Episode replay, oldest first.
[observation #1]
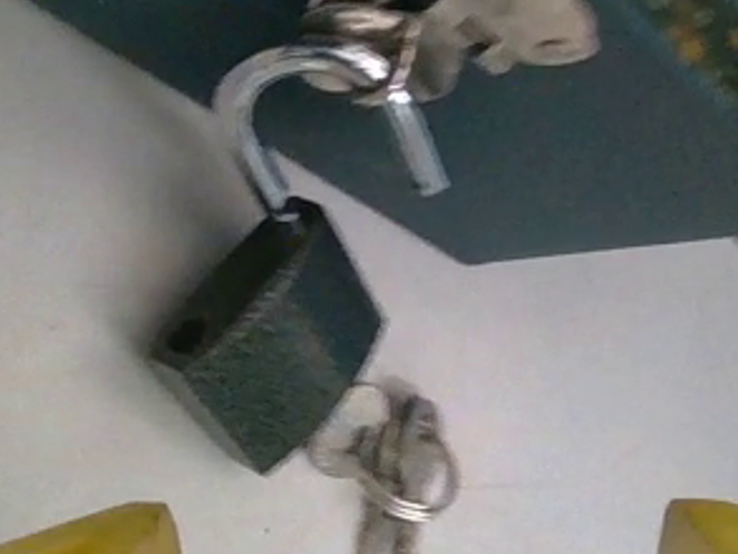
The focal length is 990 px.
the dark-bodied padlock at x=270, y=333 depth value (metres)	0.14
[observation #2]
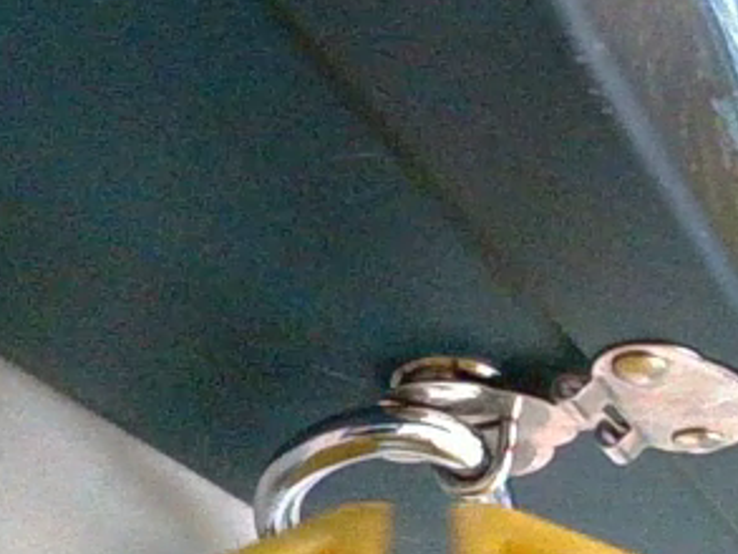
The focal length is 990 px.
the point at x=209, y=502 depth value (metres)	0.13
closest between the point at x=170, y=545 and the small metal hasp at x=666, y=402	small metal hasp at x=666, y=402
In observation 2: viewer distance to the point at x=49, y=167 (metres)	0.07
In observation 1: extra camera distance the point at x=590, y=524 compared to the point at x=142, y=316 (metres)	0.09
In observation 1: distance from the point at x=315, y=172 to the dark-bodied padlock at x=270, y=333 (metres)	0.05
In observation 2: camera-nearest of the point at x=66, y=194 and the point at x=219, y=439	point at x=66, y=194
